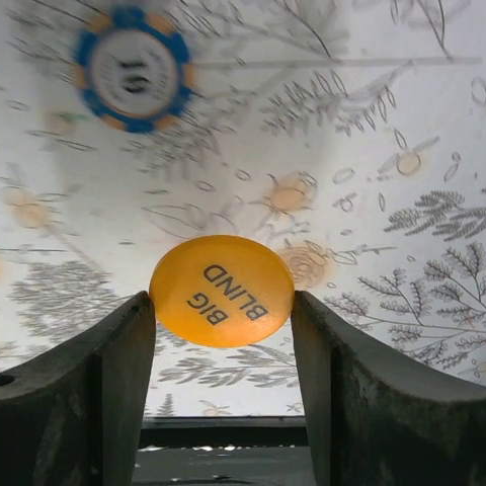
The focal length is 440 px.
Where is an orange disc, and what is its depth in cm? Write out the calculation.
Pixel: (220, 282)
Edges: (149, 291), (294, 291)
Span in the image = 294 - 149 = 145 px
Physical span ≈ 4.7 cm
Distance from the camera = focal length · physical span / span in the image = 440 · 4.7 / 145 = 14.3 cm
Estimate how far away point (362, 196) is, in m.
0.179
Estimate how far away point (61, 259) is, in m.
0.190
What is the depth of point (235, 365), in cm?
23.6
